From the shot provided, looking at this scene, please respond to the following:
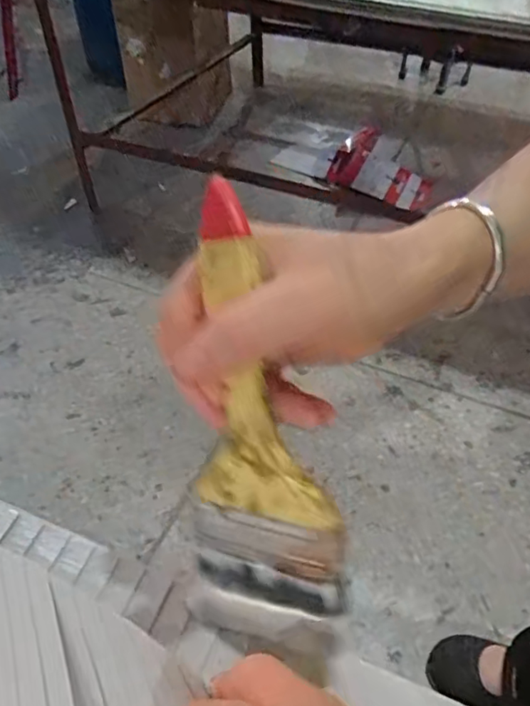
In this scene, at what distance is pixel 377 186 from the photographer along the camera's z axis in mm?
1954

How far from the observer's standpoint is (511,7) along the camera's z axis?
1.17 meters

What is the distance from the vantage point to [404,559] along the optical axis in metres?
1.06

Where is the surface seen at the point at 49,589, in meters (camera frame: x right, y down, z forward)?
(-0.101, 0.111, 0.263)

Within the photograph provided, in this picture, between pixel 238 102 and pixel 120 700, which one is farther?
pixel 238 102

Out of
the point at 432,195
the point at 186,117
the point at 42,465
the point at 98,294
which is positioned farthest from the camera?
the point at 186,117

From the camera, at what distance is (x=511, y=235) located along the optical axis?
0.934ft

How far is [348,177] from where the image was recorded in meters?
1.95

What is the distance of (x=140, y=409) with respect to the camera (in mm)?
1330

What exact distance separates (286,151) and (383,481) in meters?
1.57

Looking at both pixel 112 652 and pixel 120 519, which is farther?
pixel 120 519

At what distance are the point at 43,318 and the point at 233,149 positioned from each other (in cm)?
115.3

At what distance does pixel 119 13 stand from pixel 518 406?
188.5cm

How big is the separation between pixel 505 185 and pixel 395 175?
1811 millimetres

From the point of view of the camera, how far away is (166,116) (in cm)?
235.8

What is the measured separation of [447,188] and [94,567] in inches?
81.06

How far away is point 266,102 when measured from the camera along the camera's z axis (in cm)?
253.7

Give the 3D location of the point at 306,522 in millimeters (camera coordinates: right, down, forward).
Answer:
(17, 67, 223)

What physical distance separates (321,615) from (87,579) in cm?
12.3

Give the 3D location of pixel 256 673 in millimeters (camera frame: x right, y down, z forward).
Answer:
(-3, 111, 194)

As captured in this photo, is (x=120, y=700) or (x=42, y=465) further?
(x=42, y=465)

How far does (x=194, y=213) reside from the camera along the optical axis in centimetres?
182.0

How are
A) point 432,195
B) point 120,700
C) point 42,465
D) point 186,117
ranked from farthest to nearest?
point 186,117 → point 432,195 → point 42,465 → point 120,700
